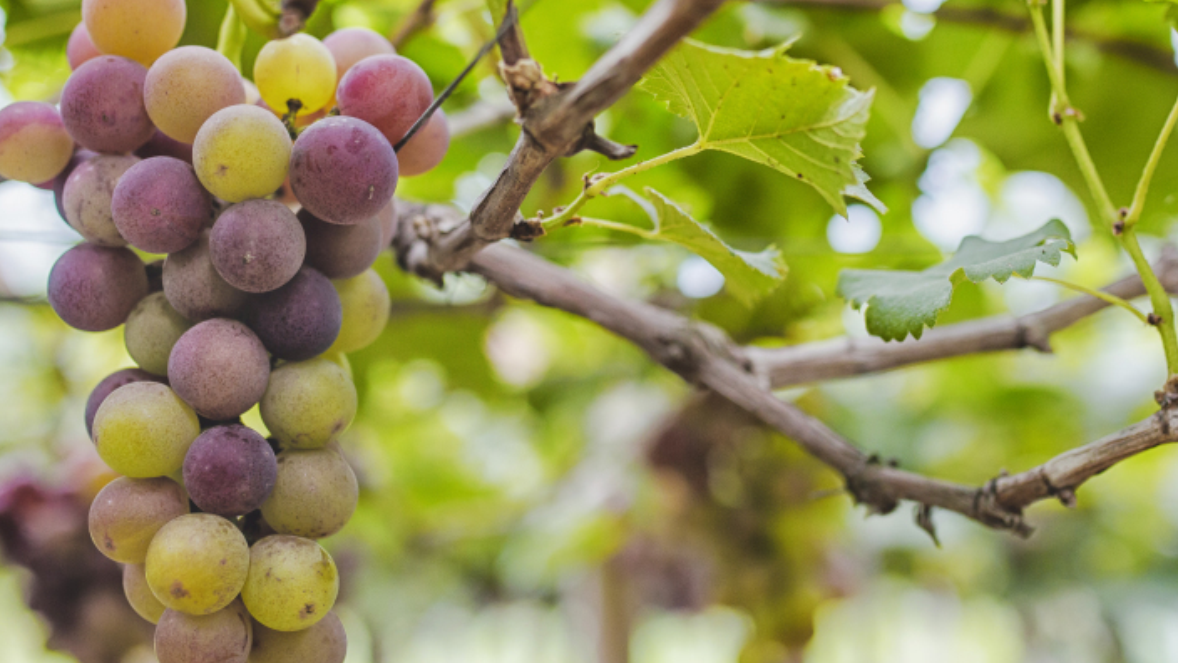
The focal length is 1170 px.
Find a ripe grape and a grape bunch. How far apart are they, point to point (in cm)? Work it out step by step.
Ripe grape: at (343, 169), depth ~ 25.5 cm
Grape bunch: at (221, 305), depth ~ 27.4 cm
Gap in the image plane ~ 4.5 cm
Depth gap = 27.4 - 25.5 = 1.9 cm
Total distance = sqrt(gap in the image plane**2 + depth gap**2) = sqrt(4.5**2 + 1.9**2) = 4.9 cm
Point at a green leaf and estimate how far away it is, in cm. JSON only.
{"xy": [936, 283], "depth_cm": 32.3}
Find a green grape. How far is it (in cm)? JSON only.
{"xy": [198, 563], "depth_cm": 25.1}
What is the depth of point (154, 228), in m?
0.266
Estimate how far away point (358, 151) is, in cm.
25.6
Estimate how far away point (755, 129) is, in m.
0.281
